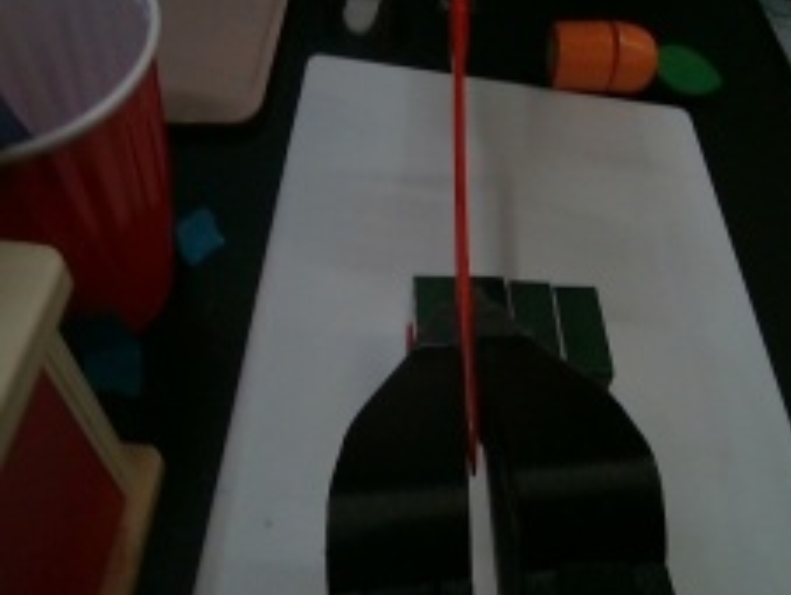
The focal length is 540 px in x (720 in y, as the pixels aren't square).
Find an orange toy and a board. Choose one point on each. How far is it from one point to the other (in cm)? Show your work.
Orange toy: at (603, 50), depth ≈ 37.4 cm
Board: at (365, 197), depth ≈ 30.9 cm
Gap in the image plane ≈ 17.4 cm
Depth gap = 37.4 - 30.9 = 6.5 cm
Distance = √(gap in the image plane² + depth gap²) = √(17.4² + 6.5²) = 18.6 cm
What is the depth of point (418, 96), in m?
0.358
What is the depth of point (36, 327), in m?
0.135
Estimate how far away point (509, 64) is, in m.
0.399
